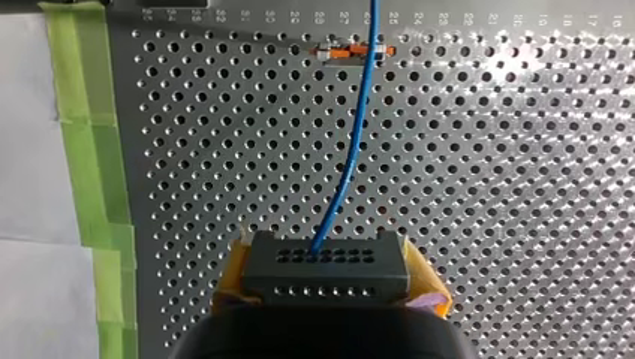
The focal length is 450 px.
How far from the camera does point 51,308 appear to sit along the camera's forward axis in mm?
457

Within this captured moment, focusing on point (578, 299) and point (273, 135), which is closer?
point (273, 135)

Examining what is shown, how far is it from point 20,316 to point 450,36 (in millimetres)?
496

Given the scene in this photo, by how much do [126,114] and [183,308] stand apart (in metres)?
0.197

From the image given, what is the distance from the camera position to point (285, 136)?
0.396 meters

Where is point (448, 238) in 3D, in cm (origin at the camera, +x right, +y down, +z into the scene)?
(12.1, 4.4, 42.3)

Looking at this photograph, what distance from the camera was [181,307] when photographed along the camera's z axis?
450 mm

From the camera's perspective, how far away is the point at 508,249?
16.79 inches

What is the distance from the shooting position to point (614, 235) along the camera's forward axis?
422mm

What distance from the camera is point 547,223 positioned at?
0.419 m

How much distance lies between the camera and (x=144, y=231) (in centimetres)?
42.6

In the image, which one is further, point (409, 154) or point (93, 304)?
point (93, 304)

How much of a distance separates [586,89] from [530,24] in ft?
0.242

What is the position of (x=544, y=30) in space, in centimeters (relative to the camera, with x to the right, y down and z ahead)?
(18.2, -13.1, 36.7)

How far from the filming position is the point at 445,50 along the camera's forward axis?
37.3 centimetres

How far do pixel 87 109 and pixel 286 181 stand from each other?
0.598ft

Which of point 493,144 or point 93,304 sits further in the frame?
point 93,304

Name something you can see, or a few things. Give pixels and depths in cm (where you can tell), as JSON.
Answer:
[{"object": "blue cable", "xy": [349, 157]}, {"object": "tabletop", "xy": [524, 186], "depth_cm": 40.7}, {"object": "connector", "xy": [325, 259]}]
